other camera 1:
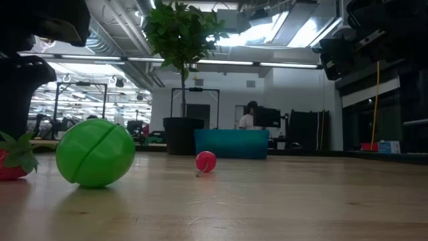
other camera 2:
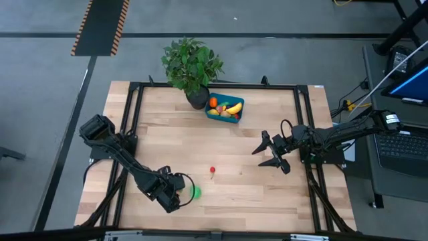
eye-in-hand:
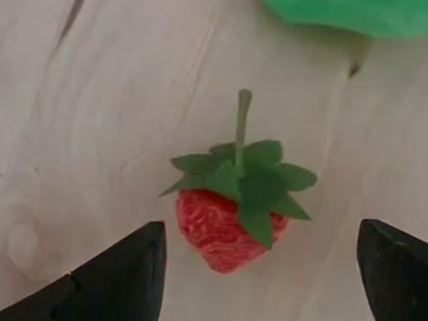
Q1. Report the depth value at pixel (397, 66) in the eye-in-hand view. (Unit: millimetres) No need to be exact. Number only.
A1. 129

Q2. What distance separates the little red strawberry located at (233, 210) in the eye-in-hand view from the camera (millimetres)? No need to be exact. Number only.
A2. 109

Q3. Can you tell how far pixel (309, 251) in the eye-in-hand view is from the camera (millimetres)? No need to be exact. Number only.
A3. 133

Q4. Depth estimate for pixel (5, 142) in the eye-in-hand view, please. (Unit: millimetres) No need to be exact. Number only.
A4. 130

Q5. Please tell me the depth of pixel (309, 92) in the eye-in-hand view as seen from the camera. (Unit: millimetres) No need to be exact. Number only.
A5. 129

